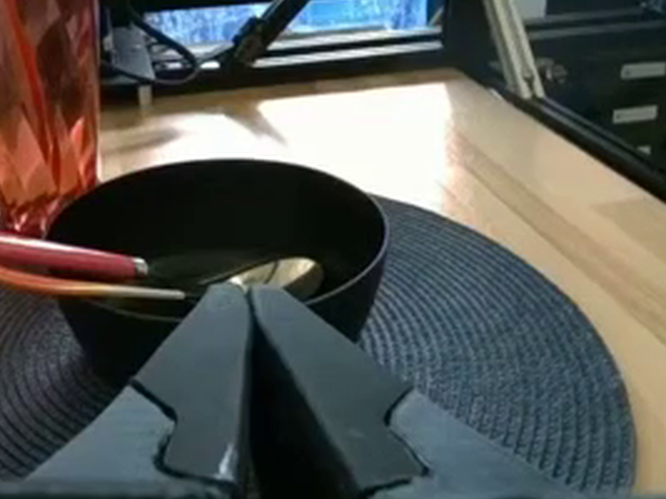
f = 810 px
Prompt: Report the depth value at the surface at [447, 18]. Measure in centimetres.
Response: Around 75.2 centimetres.

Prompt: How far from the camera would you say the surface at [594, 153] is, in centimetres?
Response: The depth is 60.5 centimetres.

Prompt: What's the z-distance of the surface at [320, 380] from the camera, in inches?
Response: Approximately 3.1 inches.

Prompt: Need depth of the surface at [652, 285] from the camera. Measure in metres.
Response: That's 0.450 metres.

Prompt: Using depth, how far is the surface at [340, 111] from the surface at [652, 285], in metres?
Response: The distance is about 0.306 metres.

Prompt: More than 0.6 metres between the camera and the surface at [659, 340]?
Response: No

